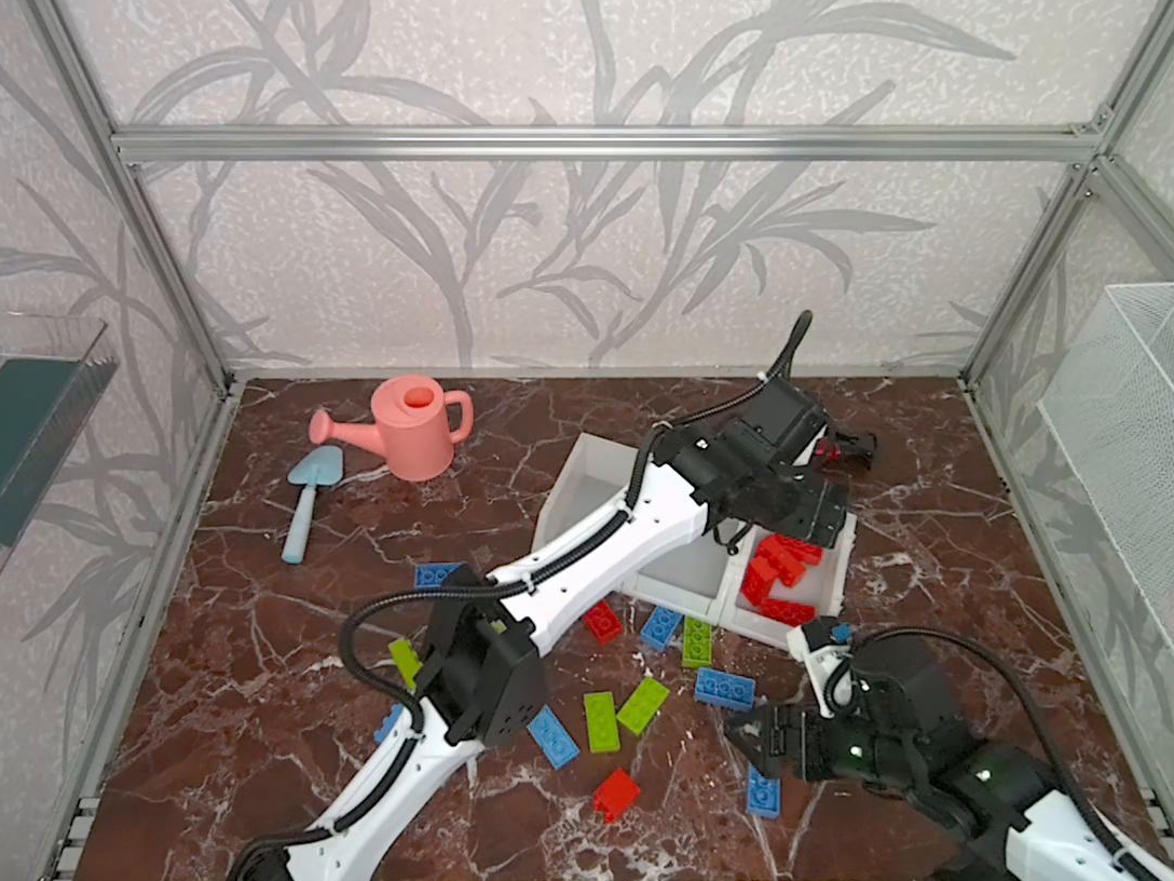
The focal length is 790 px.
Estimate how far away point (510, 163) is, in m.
1.006
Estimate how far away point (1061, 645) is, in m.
0.948
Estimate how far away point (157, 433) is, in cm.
111.2
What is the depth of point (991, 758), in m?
0.610
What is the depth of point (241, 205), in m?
1.041
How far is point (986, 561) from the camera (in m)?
1.024
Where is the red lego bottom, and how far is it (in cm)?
(618, 790), 81.7 cm
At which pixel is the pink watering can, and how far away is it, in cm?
(418, 425), 102.6 cm
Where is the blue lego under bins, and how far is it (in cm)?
(658, 628), 94.2 cm
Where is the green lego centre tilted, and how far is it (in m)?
(640, 705), 0.891 m
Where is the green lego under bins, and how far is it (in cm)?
(697, 632), 93.9 cm
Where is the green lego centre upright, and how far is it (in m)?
(601, 721), 0.885 m
